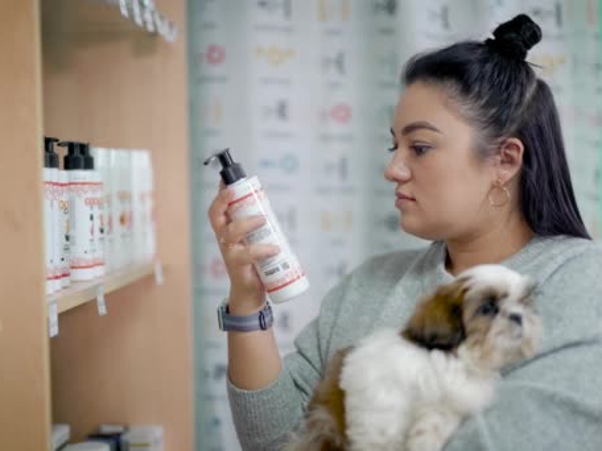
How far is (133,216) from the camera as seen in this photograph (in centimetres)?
175

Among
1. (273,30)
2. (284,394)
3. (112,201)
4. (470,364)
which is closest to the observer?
(470,364)

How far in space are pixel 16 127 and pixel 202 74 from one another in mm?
1155

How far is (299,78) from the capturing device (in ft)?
7.20

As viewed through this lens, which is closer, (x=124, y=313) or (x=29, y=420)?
(x=29, y=420)

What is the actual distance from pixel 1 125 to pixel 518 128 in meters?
0.89

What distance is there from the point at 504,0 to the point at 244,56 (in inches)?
31.5

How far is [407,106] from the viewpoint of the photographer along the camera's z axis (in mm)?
1319

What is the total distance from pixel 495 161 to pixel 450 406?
494mm

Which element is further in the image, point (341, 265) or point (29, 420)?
point (341, 265)

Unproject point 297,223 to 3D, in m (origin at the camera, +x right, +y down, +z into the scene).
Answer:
(-0.01, -0.01, 2.22)

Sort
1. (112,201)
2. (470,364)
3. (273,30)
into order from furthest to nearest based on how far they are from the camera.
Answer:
(273,30) → (112,201) → (470,364)

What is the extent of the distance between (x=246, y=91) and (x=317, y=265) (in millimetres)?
587

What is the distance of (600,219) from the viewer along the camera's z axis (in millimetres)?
2057

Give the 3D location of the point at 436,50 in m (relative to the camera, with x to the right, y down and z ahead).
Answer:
(0.27, -0.34, 1.38)

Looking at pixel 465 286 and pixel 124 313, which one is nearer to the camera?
pixel 465 286

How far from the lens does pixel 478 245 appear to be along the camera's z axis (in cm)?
135

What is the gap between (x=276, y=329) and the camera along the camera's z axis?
7.28ft

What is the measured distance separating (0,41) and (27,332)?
0.46m

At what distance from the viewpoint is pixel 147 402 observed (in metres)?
1.91

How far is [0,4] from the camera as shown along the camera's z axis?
108 centimetres

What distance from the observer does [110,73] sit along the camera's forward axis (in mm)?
1833

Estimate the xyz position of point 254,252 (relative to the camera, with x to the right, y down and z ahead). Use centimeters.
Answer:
(-8, 5, 121)
